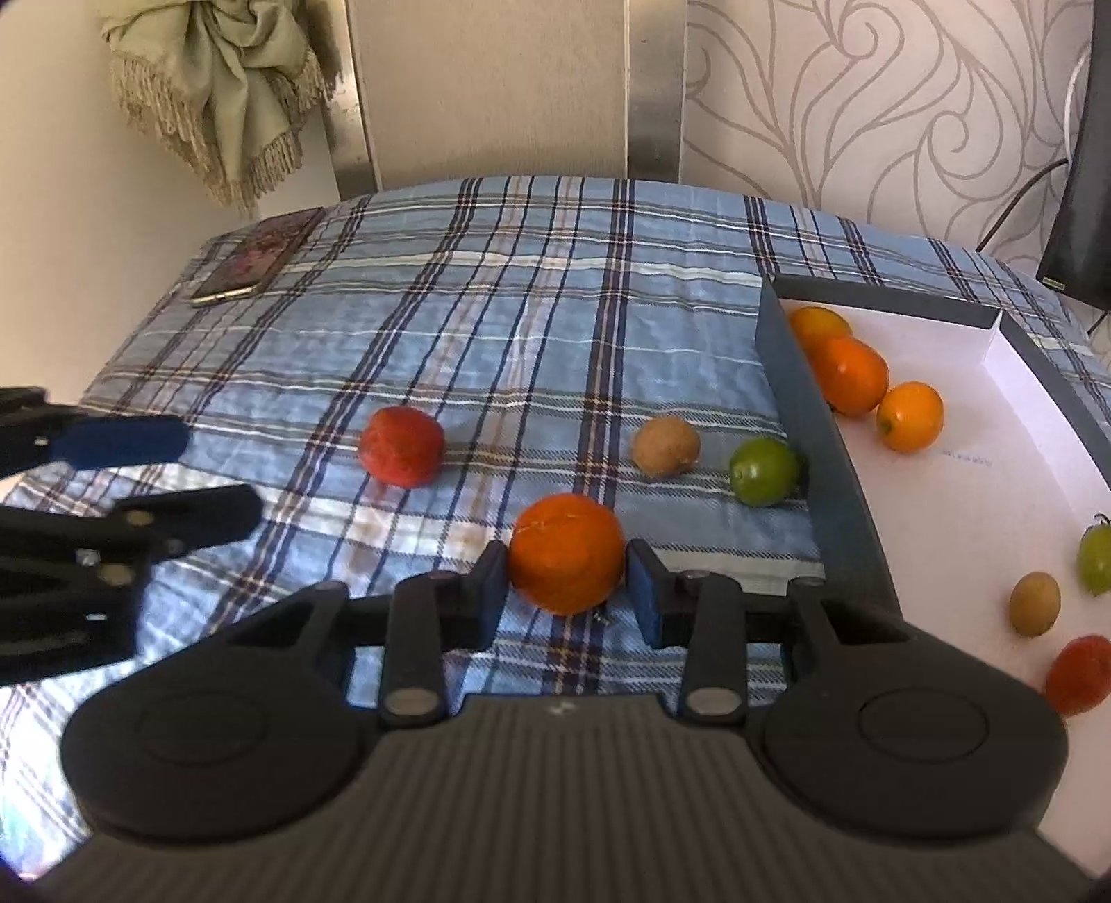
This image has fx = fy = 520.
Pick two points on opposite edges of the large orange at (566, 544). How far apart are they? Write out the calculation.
Physical size ~ 3.5 cm
Opposite edges: (566, 493), (566, 617)
Size in the image = 617 - 493 = 124 px
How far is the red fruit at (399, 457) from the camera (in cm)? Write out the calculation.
Physical size ~ 3.2 cm
Opposite edges: (394, 487), (410, 407)
Size in the image = sqrt((410 - 394)**2 + (487 - 407)**2) = 82 px
Distance = focal length * physical size / size in the image = 520 * 3.2 / 82 = 20.3 cm
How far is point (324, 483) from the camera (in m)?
0.205
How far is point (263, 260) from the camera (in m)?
0.369
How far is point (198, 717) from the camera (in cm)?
4.3
